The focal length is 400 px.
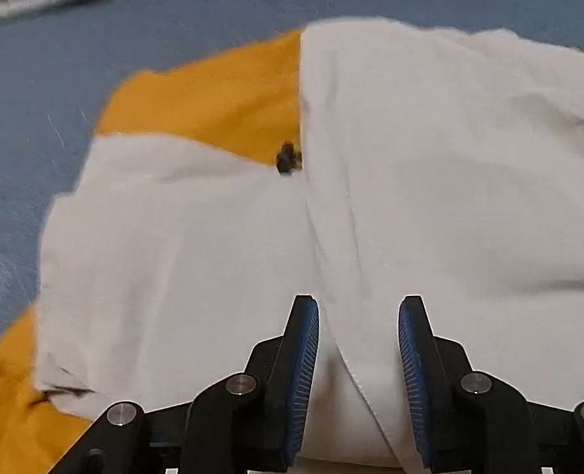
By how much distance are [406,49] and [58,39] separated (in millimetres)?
519

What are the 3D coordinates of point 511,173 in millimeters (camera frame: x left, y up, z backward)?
(-119, 33, -193)

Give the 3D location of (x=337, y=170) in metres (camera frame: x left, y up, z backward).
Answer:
(-0.024, 0.035, -0.211)

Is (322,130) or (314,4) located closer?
(322,130)

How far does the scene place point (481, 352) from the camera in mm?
155

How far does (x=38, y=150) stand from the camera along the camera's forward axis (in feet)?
1.10

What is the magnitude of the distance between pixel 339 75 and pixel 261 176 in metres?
0.08

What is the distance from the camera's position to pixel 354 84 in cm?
23.9

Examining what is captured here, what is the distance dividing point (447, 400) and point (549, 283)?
125mm

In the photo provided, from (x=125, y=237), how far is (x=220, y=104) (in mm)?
118

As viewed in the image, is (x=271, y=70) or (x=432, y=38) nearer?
(x=432, y=38)

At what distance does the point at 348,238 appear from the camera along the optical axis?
191 millimetres

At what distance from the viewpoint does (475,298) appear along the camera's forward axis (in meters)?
0.17

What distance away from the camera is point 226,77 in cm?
30.6

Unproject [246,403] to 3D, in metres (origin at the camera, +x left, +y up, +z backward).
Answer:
(0.011, -0.035, -0.080)

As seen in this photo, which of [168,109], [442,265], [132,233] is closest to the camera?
[442,265]

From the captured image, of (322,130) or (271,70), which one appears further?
(271,70)

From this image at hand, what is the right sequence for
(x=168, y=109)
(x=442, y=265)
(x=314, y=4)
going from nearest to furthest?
(x=442, y=265), (x=168, y=109), (x=314, y=4)

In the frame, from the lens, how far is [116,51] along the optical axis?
1.378 feet

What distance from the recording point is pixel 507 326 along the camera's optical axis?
0.16 meters

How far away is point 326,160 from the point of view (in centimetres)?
21.4

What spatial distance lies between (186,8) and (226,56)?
0.643 feet

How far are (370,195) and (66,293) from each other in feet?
0.59
